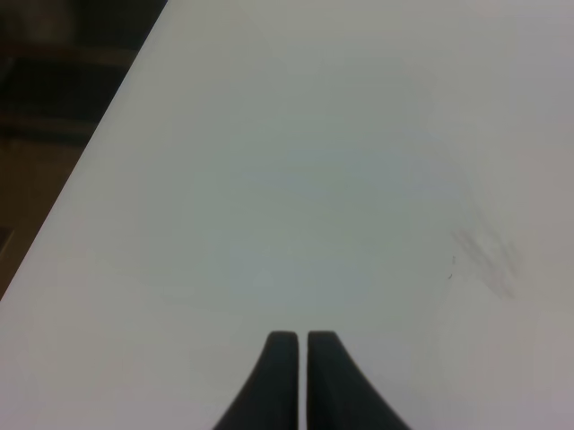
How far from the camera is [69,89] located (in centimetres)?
143.4

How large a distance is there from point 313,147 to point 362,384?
382 mm

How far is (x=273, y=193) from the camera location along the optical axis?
438mm

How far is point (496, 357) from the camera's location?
1.193 feet

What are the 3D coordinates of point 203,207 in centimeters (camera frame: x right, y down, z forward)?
(-7.1, -0.9, 43.2)

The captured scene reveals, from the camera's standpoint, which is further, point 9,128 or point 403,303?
point 9,128

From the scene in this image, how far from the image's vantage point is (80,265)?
16.03 inches

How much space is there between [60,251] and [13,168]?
1214 mm

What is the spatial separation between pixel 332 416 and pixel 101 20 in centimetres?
159.6

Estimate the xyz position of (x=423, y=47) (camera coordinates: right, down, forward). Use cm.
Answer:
(12.6, -16.4, 52.5)

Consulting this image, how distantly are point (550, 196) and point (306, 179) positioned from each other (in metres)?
0.192

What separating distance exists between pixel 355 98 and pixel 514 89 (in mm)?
143

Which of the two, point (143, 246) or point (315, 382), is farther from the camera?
point (143, 246)

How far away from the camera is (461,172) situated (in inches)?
17.52

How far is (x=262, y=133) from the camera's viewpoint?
47.2cm

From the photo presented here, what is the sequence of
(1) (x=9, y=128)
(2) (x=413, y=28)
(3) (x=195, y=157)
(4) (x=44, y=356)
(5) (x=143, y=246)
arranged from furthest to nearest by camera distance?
(1) (x=9, y=128)
(2) (x=413, y=28)
(3) (x=195, y=157)
(5) (x=143, y=246)
(4) (x=44, y=356)

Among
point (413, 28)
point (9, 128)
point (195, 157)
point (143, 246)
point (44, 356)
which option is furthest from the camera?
point (9, 128)

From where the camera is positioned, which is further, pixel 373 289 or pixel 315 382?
pixel 373 289

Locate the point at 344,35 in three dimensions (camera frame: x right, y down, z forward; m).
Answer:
(0.052, -0.180, 0.537)

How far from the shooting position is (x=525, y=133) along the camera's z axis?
46.5 centimetres

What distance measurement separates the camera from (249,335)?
1.231 ft

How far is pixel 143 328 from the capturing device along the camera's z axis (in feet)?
1.246

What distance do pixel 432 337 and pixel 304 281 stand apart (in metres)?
0.096
